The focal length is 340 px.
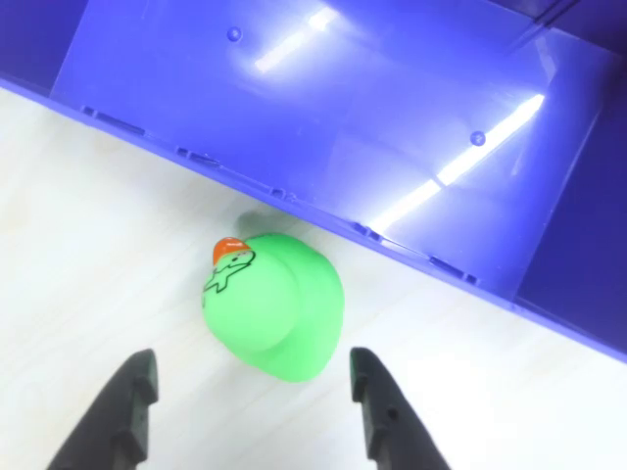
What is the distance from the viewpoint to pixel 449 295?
0.550ft

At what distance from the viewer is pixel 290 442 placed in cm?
15.8

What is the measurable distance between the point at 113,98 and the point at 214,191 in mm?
67

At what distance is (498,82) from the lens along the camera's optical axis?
0.539ft

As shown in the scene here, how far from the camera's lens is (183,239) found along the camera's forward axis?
0.174 meters

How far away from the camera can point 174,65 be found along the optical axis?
0.170 meters

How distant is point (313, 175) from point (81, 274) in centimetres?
12.6

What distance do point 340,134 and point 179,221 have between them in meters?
0.092

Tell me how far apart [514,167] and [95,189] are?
0.688 ft

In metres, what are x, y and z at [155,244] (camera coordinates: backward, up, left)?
(-0.174, 0.007, 0.067)

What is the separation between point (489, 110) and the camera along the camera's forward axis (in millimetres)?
164

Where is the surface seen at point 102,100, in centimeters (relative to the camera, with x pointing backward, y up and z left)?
(-17.2, 7.9, 9.2)

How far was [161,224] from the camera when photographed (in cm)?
17.5

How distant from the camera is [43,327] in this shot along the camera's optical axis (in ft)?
0.551

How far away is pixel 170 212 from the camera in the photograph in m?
0.176

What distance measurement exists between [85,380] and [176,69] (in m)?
0.159

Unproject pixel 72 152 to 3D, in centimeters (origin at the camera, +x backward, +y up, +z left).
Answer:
(-18.0, 5.5, 11.2)

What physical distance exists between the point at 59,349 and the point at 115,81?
0.135 m
